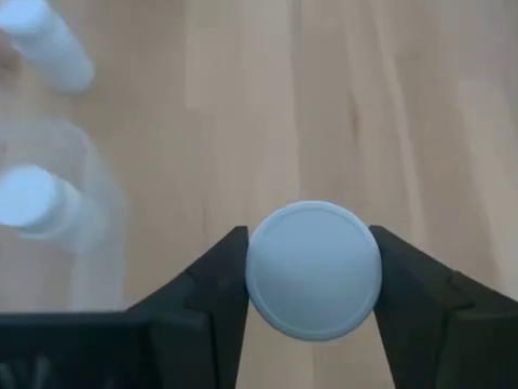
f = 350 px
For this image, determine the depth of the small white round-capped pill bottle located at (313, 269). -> 89 mm
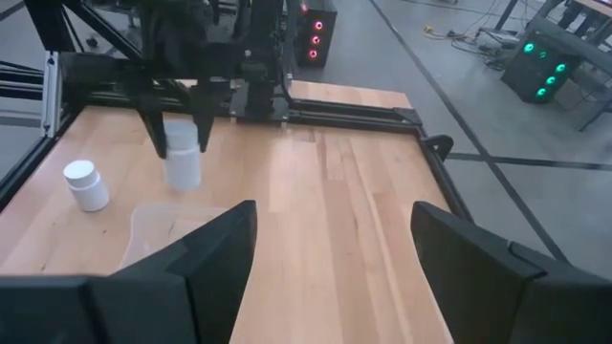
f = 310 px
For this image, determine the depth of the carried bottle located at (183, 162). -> 328 mm
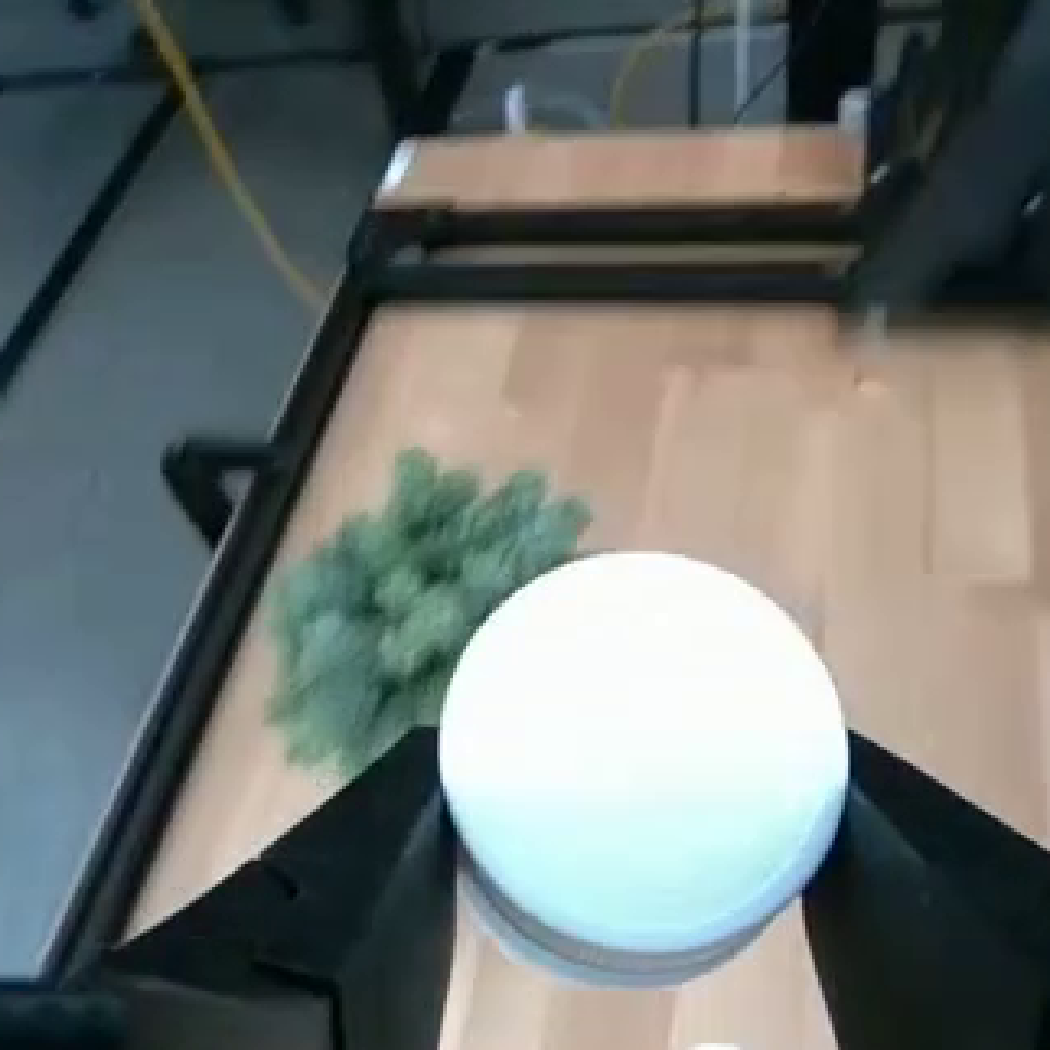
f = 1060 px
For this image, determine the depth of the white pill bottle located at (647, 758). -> 90 mm
